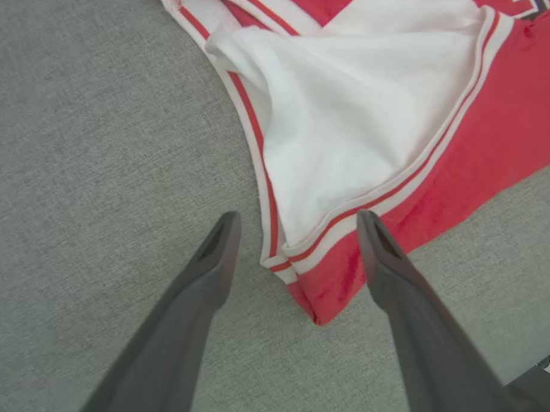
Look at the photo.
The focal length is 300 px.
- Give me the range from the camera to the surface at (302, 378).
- 16.3 cm
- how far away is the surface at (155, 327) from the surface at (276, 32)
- 13.6 cm
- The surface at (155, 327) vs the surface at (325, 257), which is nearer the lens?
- the surface at (155, 327)
